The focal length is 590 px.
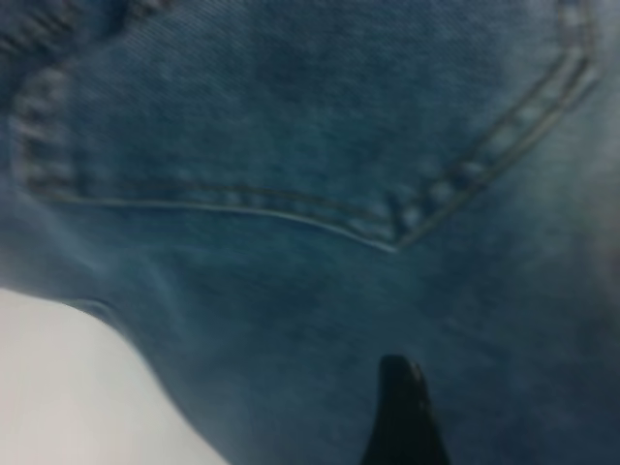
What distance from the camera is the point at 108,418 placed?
0.235 metres

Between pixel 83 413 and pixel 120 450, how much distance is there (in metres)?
0.023

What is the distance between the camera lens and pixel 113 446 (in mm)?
233

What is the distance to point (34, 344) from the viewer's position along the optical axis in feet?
0.818

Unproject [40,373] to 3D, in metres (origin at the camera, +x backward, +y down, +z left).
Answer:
(-0.248, 0.057, 0.110)

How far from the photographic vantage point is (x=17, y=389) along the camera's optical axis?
0.252 m

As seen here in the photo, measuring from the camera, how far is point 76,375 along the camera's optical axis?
0.241m

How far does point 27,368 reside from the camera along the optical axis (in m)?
0.251

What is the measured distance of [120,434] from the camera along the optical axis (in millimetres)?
231

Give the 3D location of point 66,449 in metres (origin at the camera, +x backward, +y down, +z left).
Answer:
(-0.241, 0.086, 0.097)

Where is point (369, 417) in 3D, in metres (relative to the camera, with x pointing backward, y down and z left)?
(-0.202, 0.061, -0.022)

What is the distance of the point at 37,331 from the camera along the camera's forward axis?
248 mm

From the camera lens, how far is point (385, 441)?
9.1 centimetres
